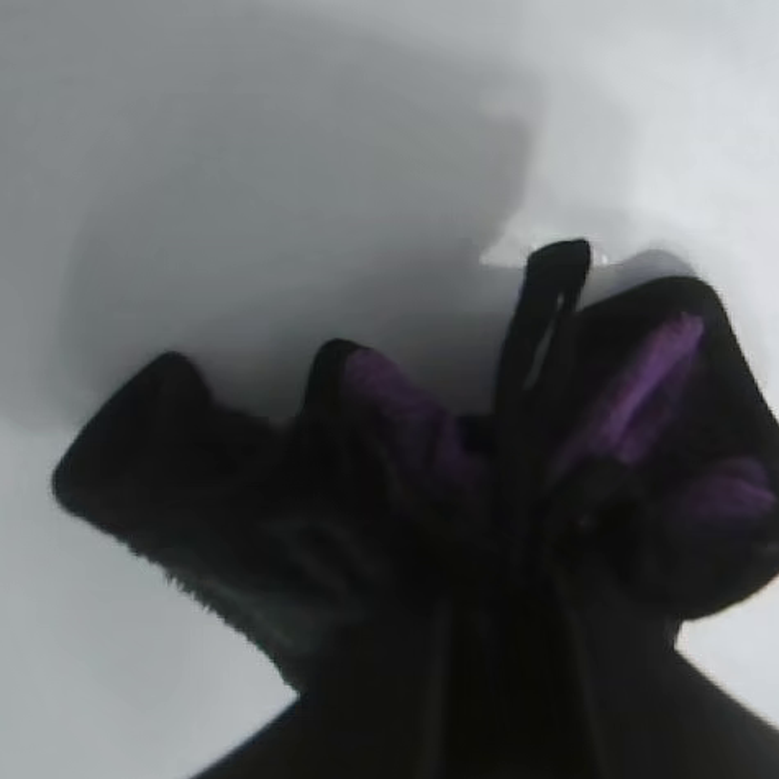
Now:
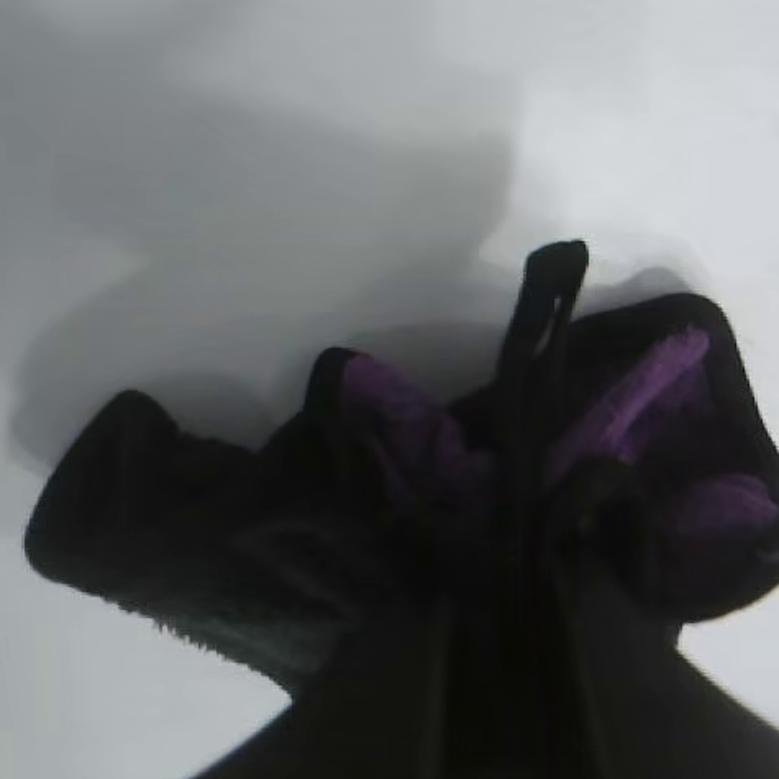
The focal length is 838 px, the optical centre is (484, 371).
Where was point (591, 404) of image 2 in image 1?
moved
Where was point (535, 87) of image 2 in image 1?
out of view
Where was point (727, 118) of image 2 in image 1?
out of view
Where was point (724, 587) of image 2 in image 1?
moved
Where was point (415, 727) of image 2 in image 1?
on the gripper
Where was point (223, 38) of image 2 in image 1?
out of view
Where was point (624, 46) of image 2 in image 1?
out of view
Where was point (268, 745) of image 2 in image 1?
on the gripper
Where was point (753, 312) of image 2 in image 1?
out of view
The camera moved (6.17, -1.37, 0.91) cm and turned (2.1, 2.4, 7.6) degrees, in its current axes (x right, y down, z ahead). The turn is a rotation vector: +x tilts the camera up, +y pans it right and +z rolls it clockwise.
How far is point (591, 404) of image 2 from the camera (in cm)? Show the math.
In image 1: it moved, so can't triangulate
Estimated depth ≈ 13.0 cm
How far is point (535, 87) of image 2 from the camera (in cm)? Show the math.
In image 1: out of view, so can't triangulate
Estimated depth ≈ 13.8 cm
